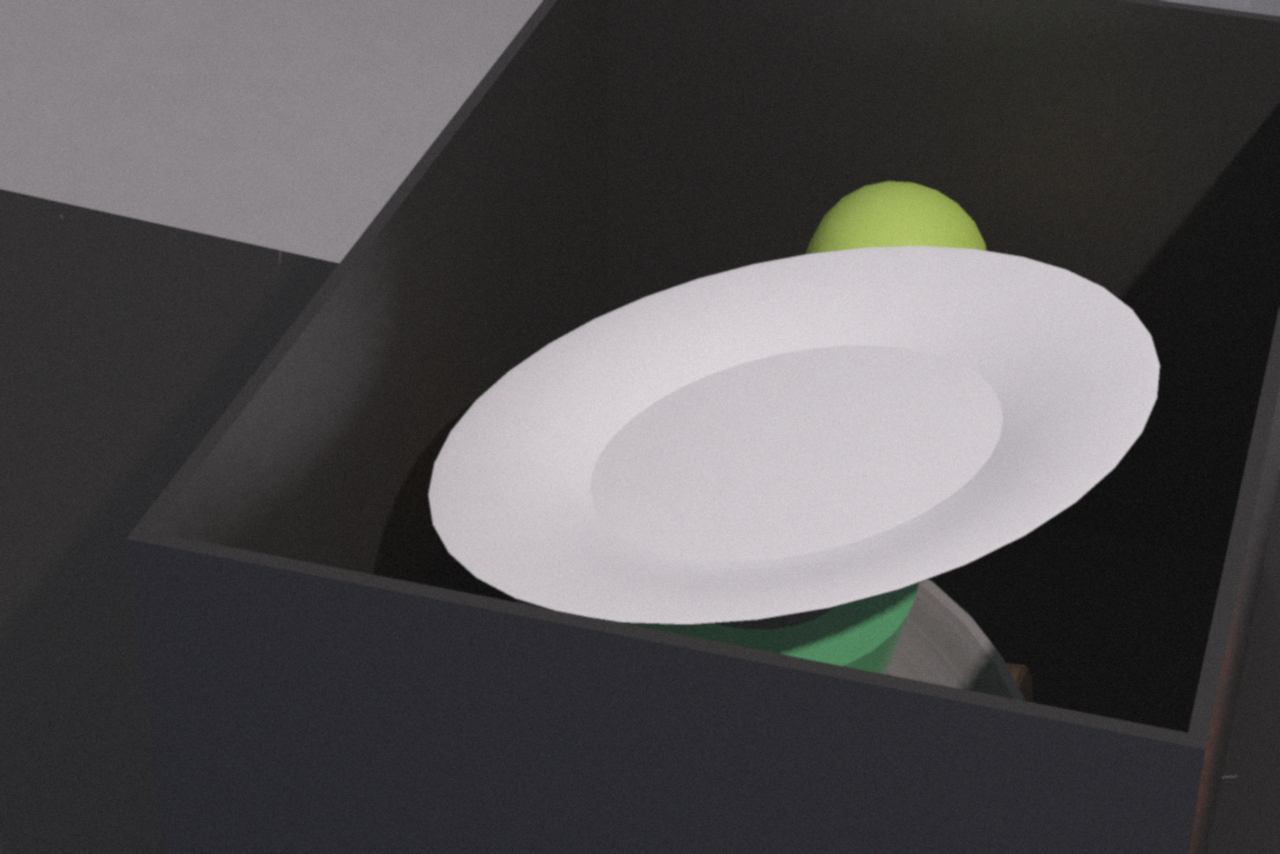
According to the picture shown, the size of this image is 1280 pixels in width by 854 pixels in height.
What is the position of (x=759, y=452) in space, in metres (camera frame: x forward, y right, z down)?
(0.792, 0.034, 0.007)

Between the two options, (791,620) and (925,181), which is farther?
(925,181)

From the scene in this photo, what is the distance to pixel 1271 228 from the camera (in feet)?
3.13

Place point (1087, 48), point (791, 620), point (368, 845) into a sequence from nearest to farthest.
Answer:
point (368, 845) < point (791, 620) < point (1087, 48)

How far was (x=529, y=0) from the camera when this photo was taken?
11.065 ft

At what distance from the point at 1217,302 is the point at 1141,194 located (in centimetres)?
4.9

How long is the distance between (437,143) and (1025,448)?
208mm

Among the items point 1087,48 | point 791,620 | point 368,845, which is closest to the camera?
point 368,845

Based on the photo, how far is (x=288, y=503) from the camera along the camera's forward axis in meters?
0.76

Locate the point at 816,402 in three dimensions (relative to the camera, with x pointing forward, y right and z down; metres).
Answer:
(0.811, 0.052, -0.007)

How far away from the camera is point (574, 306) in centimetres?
100.7

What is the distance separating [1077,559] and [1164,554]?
0.109ft

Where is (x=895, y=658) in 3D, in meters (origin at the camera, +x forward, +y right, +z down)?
(0.861, 0.080, 0.072)

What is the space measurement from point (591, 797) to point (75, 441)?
48.0 cm

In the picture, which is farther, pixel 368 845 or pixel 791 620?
pixel 791 620

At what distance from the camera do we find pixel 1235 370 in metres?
0.99

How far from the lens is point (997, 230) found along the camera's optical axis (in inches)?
38.79

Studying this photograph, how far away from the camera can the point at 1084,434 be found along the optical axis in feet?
2.44

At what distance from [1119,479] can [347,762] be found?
42.6cm

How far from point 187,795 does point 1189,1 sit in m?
2.43

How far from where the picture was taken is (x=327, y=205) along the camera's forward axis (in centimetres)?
295.0

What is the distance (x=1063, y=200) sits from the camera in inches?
38.23

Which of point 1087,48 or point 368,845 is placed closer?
point 368,845
